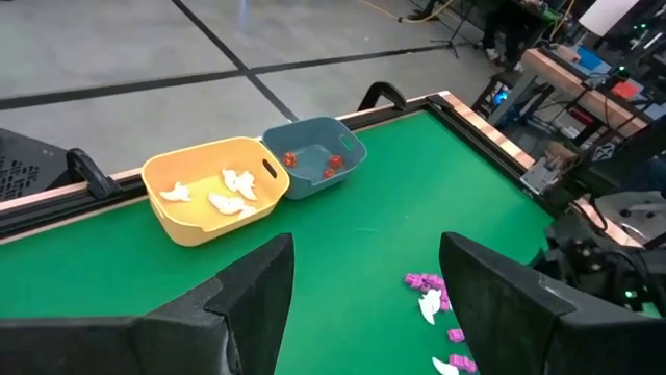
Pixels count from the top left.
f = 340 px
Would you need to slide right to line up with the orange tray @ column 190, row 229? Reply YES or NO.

NO

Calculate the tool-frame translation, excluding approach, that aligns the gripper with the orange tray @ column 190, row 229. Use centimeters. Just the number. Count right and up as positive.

(-16.4, -10.4)

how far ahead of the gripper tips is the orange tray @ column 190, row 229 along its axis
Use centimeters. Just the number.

21.9

